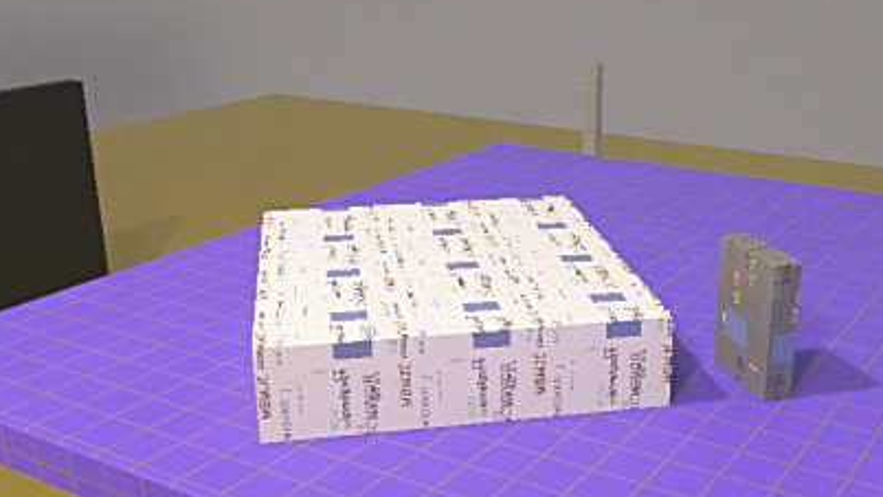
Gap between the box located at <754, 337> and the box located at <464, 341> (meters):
0.04
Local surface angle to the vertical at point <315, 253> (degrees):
90
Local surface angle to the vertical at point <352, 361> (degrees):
0
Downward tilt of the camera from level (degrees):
18
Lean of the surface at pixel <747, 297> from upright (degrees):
0
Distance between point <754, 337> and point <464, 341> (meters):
0.16
